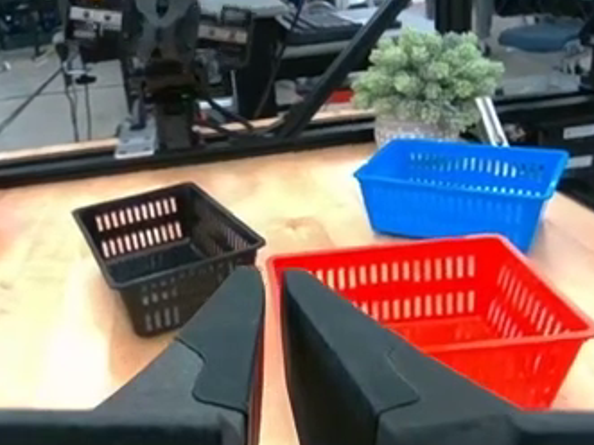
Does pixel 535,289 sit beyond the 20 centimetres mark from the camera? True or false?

true

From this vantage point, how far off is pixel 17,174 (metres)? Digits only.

0.706

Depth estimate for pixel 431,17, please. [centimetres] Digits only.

73.3

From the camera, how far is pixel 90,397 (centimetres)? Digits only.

34.7

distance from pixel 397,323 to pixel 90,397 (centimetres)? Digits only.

20.3

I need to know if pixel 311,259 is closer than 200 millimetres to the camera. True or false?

false

